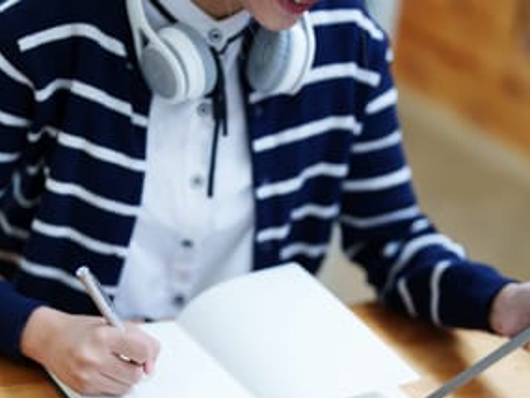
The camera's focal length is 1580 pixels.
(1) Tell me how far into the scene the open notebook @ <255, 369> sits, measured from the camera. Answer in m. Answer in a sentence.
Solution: I'd estimate 1.30 metres.
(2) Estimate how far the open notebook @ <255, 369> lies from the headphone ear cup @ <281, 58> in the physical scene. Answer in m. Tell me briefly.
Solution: Roughly 0.29 metres.
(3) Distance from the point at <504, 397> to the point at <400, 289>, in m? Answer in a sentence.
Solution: I'd say 0.17 metres.
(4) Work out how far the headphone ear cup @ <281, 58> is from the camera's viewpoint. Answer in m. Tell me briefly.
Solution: About 1.39 metres from the camera.
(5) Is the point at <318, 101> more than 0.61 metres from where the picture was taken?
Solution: yes
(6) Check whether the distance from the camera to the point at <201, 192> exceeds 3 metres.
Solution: no
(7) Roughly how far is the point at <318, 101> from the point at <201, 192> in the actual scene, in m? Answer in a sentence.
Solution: It comes to 0.14 metres.
